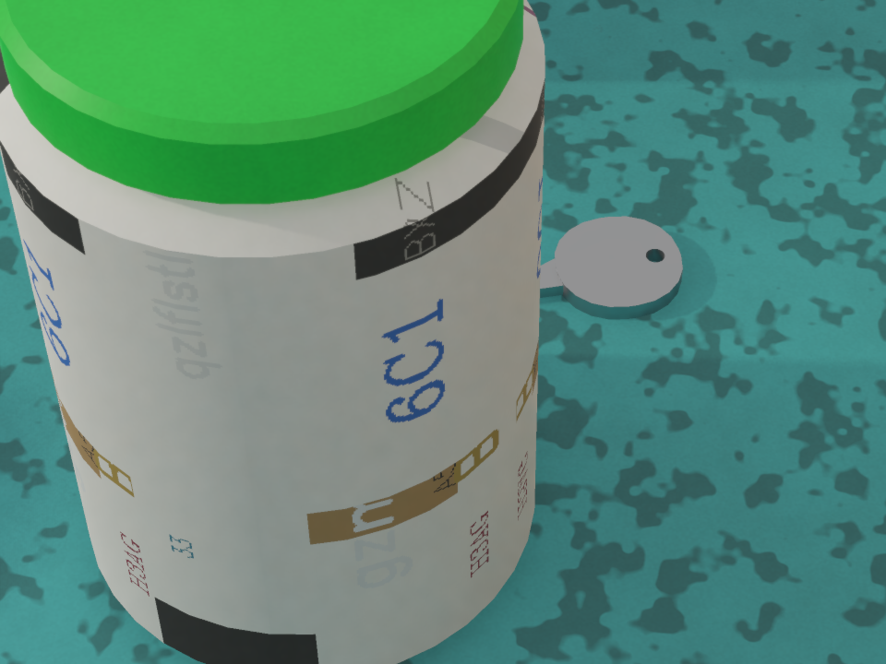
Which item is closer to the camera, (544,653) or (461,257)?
(461,257)

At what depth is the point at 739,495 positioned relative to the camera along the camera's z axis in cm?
40.2

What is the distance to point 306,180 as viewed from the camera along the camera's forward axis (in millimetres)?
286

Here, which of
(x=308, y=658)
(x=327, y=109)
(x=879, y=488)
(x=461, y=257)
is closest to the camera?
(x=327, y=109)

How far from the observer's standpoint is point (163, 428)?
1.063 feet

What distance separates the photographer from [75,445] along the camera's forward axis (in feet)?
1.166

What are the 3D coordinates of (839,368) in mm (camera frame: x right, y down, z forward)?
(80, 7, 424)

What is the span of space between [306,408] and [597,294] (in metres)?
0.131

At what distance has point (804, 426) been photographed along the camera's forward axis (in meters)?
0.414

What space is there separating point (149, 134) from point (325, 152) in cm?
2.4

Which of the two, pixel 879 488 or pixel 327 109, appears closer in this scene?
pixel 327 109

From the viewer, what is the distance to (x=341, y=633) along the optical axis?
14.15 inches

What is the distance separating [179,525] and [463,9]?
0.101 meters

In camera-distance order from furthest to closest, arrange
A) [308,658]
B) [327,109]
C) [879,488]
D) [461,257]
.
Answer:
[879,488]
[308,658]
[461,257]
[327,109]

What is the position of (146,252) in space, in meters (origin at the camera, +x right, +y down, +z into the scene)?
(-0.041, -0.011, 0.294)

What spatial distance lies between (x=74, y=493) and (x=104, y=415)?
78mm

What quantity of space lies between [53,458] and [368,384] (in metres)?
0.118

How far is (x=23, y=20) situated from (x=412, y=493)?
98mm

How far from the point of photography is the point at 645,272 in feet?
1.436

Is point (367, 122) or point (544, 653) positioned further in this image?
point (544, 653)

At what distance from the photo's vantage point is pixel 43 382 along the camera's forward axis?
42.5 cm

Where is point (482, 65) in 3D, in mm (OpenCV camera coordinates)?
(5, -37, 293)

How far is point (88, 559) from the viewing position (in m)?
0.395
